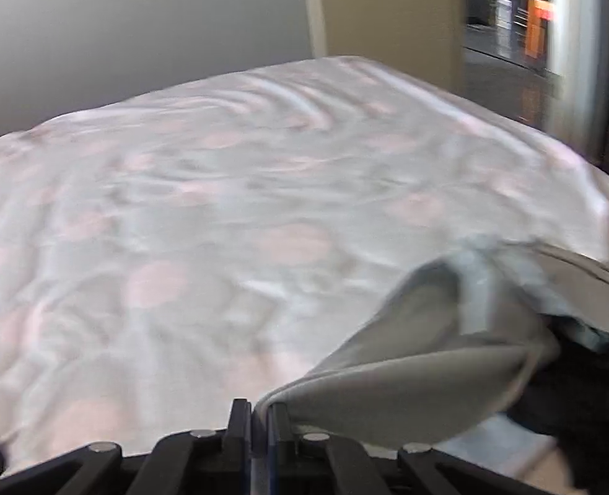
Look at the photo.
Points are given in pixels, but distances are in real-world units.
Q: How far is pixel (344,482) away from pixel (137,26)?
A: 77.0 inches
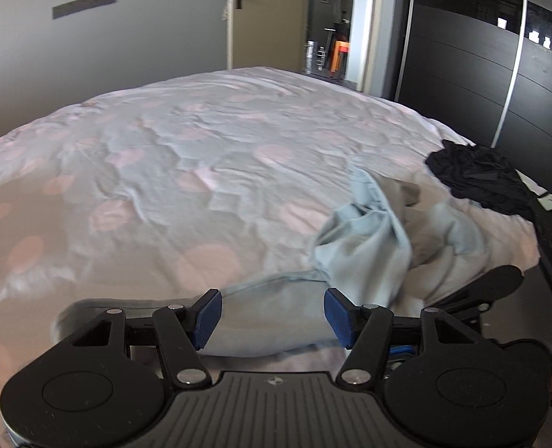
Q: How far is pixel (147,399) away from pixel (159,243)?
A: 11.6 inches
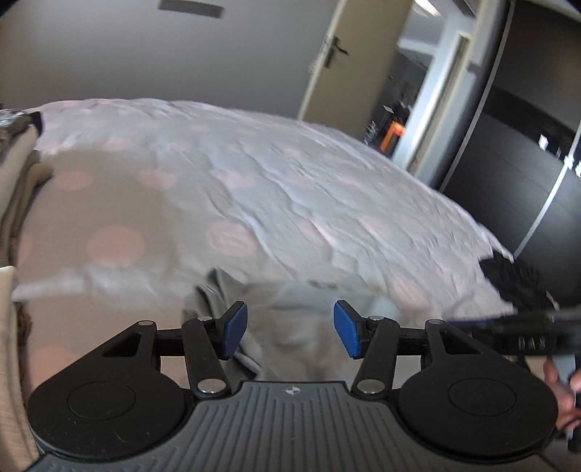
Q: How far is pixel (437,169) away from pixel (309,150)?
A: 57.5 inches
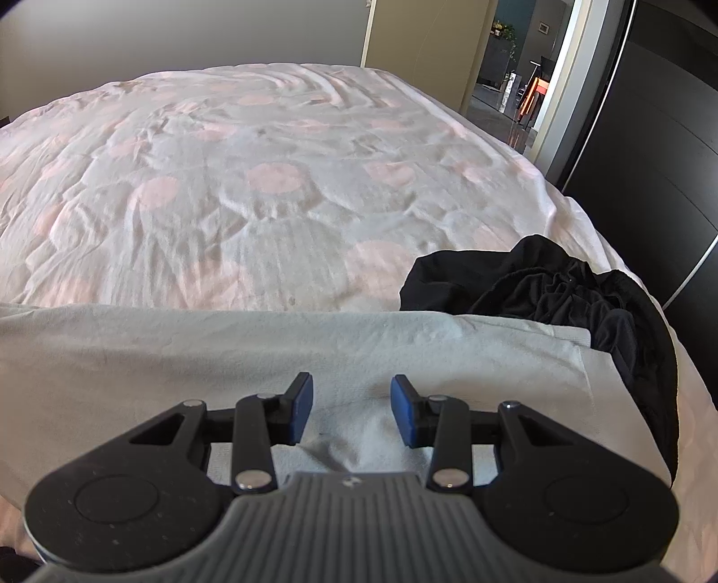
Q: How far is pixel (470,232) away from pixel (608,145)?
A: 52.5 inches
